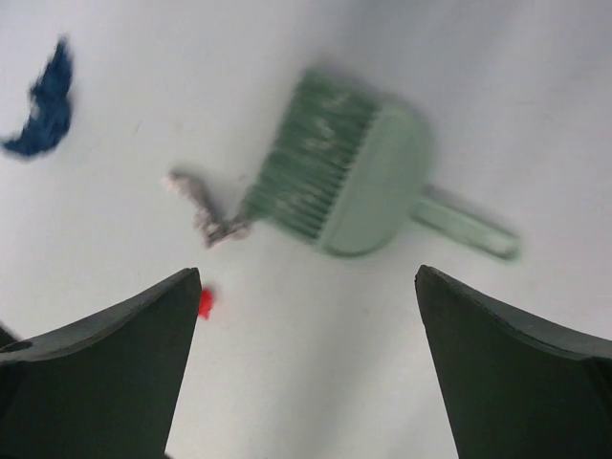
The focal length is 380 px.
Of point column 86, row 84 and the brush at pixel column 344, row 183, is the latter farther from the camera? No.
Checking: how far is the brush at pixel column 344, row 183 from point column 86, row 84, in cm? No need to be exact. 25
I'd like to know which is nearer the camera: point column 595, row 300 or point column 18, row 156. point column 595, row 300
